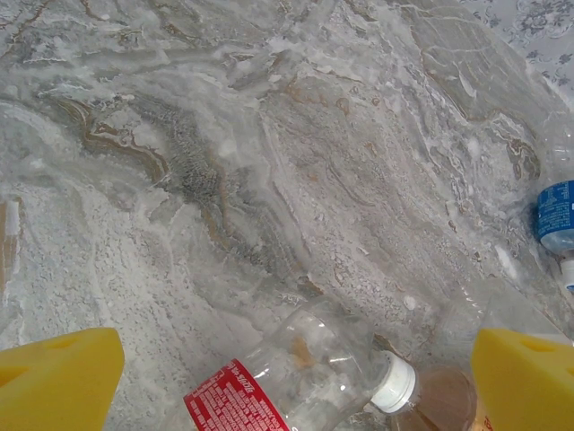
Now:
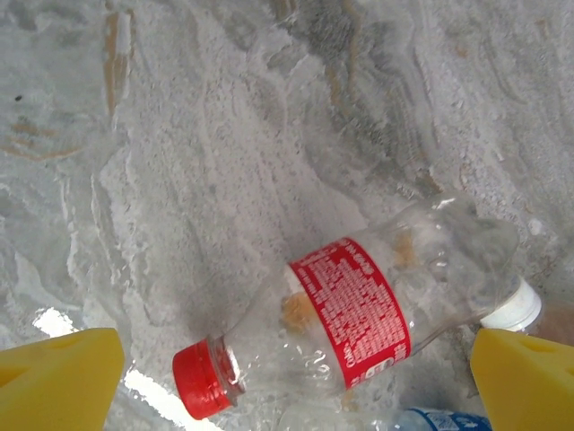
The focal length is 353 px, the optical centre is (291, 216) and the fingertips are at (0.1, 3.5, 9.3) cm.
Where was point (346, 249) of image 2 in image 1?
[232, 371]
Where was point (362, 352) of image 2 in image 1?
out of view
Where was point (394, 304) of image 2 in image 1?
[275, 416]
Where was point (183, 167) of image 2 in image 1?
[79, 324]
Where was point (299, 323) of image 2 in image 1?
out of view
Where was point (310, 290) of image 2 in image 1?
[200, 421]
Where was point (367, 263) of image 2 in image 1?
[248, 383]
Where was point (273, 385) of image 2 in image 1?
out of view
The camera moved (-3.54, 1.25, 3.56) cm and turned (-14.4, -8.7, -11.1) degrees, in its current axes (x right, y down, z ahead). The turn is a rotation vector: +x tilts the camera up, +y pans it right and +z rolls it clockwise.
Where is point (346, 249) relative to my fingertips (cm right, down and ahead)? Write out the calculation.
Same point in image 1: (232, 371)
Lens distortion: small
Corrected for the turn = (232, 371) rotated by (14.4, 8.7, 11.1) degrees = (270, 265)
Shift in x = 270 − 346 = -76 px
Pixels from centre = 270 − 291 = -21 px
Depth = (focal length × move right − pixels from centre × move ahead) / shift = (353 × (-3.54) − (-21) × 3.56) / (-76) = (-1249.62 − (-74.76)) / (-76) = -1174.86 / (-76) = 15.5 cm
Right of the camera = (x − centre x) × depth / focal length = (346 − 291) × 15.5 / 353 = 2.4 cm
Down from the camera = (y − centre y) × depth / focal length = (249 − 216) × 15.5 / 353 = 1.4 cm
Offset = (right, down, depth) − fingertips = (2.4, 1.4, 15.5) − (0.1, 3.5, 9.3) = (2.3, -2.1, 6.2) cm
Between the fingers? no
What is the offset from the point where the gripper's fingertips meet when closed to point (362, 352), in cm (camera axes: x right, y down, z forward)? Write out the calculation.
Same point in image 1: out of view, so can't triangulate
Depth by eye ≈ 13.6 cm
Right of the camera = (x − centre x) × depth / focal length = (362 − 291) × 13.6 / 353 = 2.7 cm
Down from the camera = (y − centre y) × depth / focal length = (352 − 216) × 13.6 / 353 = 5.2 cm
Offset = (right, down, depth) − fingertips = (2.7, 5.2, 13.6) − (0.1, 3.5, 9.3) = (2.6, 1.7, 4.3) cm
Between the fingers? no
